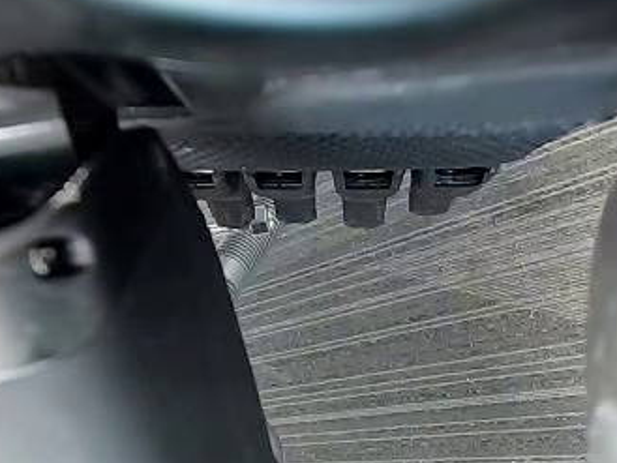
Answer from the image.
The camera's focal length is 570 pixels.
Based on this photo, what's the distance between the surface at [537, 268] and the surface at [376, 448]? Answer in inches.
14.5 in.
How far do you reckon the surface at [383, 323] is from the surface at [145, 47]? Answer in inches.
29.5 in.
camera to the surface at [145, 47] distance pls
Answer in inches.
2.2 in.
